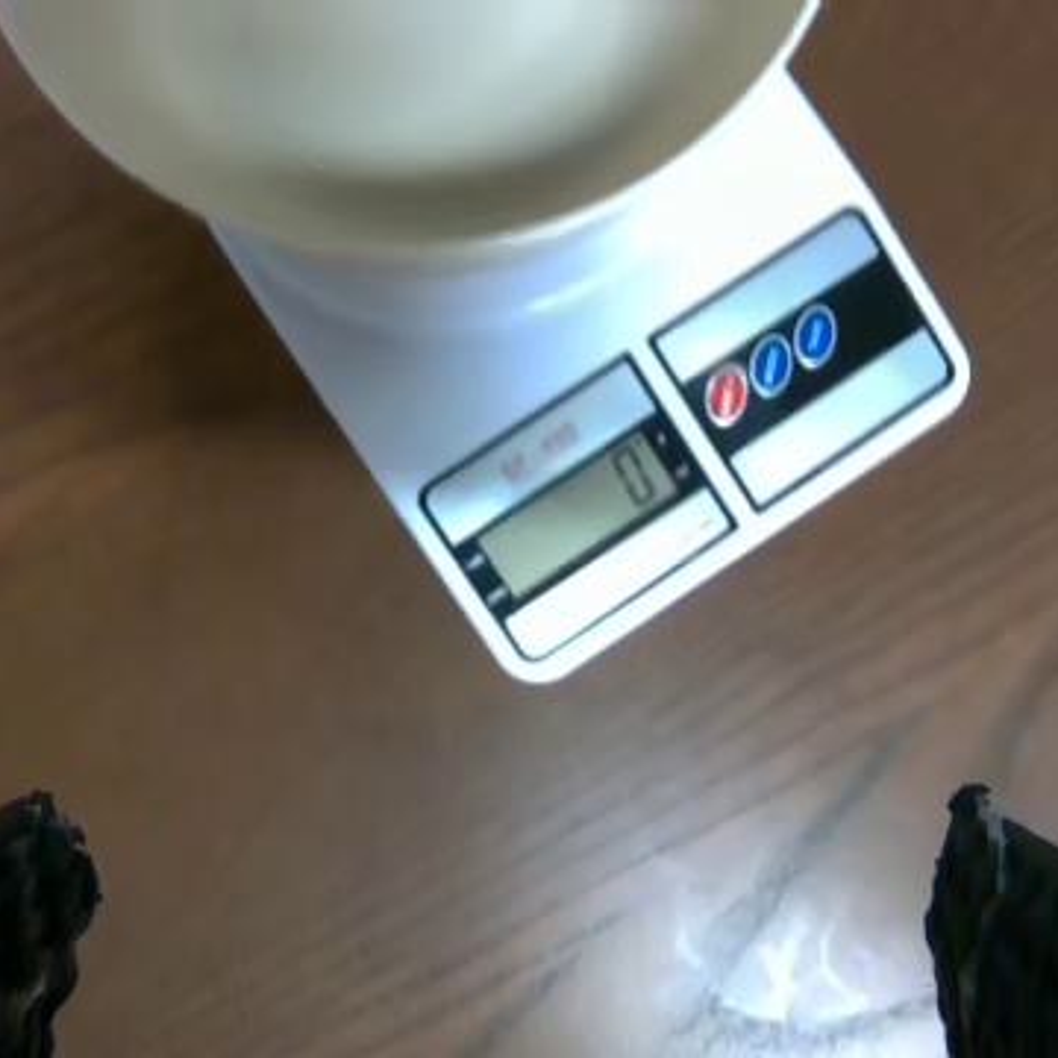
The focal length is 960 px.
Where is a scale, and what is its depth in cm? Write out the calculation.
Pixel: (618, 395)
Opposite edges: (368, 465), (842, 153)
Size in the image = √((842 - 368)² + (465 - 153)²) = 567 px
Real size ≈ 15.1 cm
Distance from the camera = focal length · real size / size in the image = 960 · 15.1 / 567 = 25.6 cm
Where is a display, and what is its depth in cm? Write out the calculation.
Pixel: (618, 489)
Opposite edges: (497, 567), (660, 462)
Size in the image = √((660 - 497)² + (567 - 462)²) = 194 px
Real size ≈ 5.1 cm
Distance from the camera = focal length · real size / size in the image = 960 · 5.1 / 194 = 25.2 cm
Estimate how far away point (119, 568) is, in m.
0.268
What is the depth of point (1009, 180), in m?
0.276
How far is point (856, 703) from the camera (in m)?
0.268
